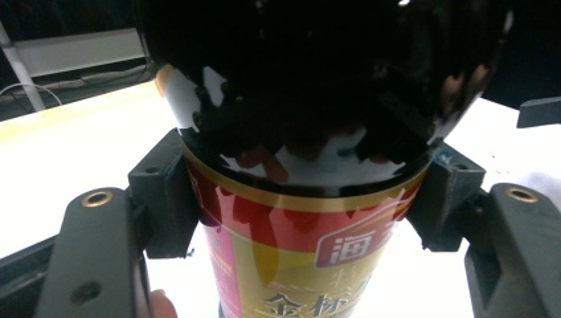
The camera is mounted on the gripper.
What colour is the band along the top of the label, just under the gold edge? Red
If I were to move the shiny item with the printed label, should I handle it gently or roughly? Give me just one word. Gently
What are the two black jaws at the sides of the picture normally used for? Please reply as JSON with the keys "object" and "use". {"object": "gripper jaws", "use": "grasping and holding objects"}
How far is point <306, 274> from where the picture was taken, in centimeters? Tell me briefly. I'd say 8.1 cm.
